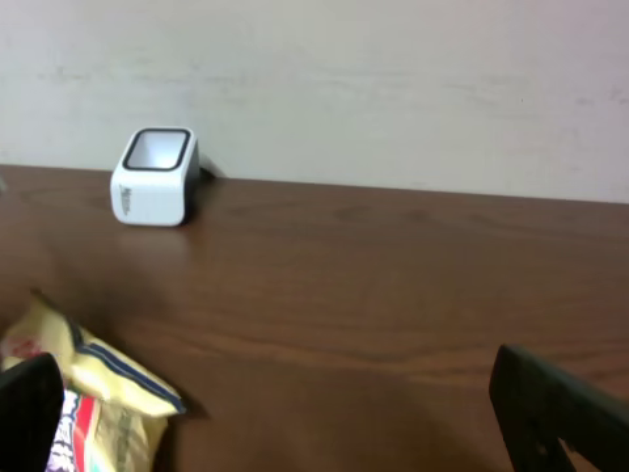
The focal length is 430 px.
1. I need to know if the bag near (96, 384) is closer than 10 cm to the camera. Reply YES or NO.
NO
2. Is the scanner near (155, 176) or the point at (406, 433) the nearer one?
The point at (406, 433), by the look of it.
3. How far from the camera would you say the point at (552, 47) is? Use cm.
The point at (552, 47) sits about 49.6 cm away.
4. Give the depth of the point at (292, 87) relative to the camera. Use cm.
Approximately 53.9 cm.
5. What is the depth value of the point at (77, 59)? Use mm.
I'd say 544 mm.
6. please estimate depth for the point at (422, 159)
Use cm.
I'd estimate 56.9 cm.
